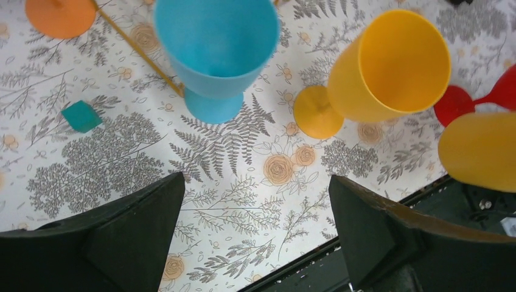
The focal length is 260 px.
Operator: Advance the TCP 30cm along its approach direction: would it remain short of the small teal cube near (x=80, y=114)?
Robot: no
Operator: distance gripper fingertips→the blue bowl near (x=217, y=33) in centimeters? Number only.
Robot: 14.6
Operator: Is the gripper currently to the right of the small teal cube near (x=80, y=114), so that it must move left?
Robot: yes
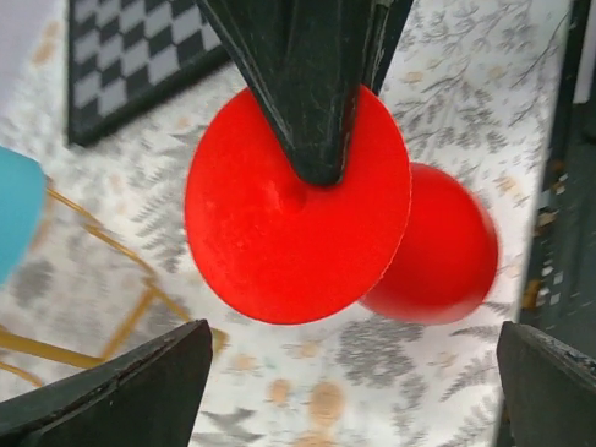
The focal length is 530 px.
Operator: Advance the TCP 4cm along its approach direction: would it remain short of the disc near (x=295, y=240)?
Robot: no
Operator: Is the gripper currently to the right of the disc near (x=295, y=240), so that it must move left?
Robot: yes
